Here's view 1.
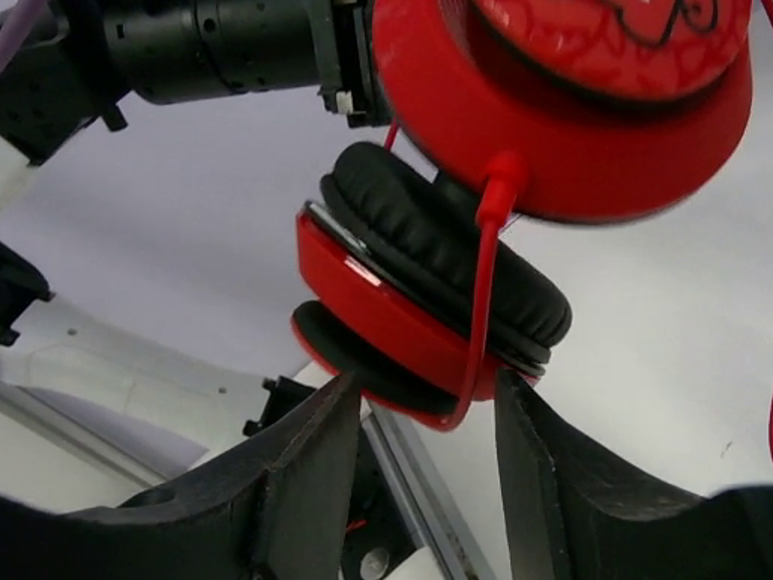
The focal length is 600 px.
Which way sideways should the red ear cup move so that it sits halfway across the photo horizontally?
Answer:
Left.
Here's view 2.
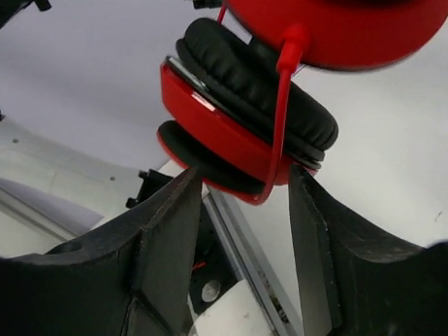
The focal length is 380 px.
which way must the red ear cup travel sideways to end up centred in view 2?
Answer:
Left.
